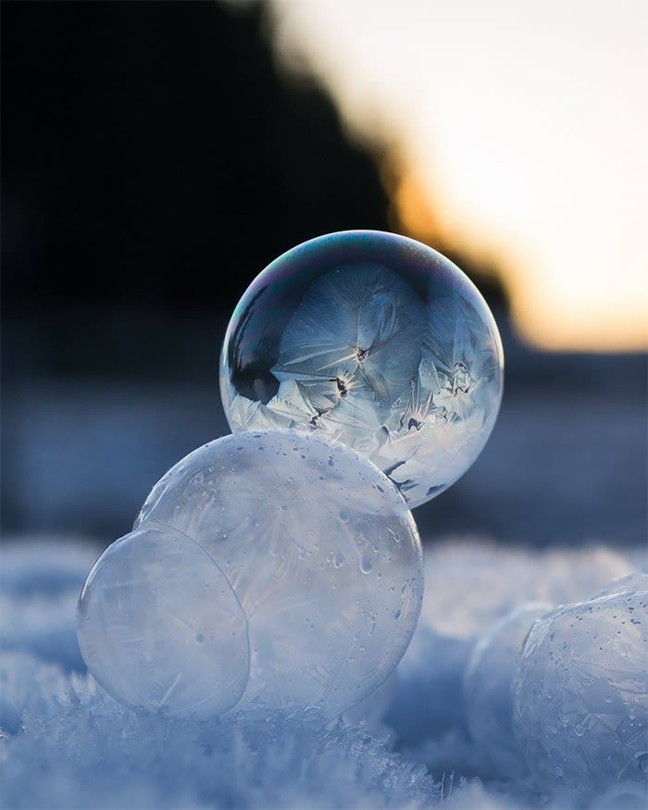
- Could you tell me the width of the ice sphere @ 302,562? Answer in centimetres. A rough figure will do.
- 4 cm
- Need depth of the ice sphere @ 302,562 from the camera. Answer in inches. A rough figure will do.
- 8 in
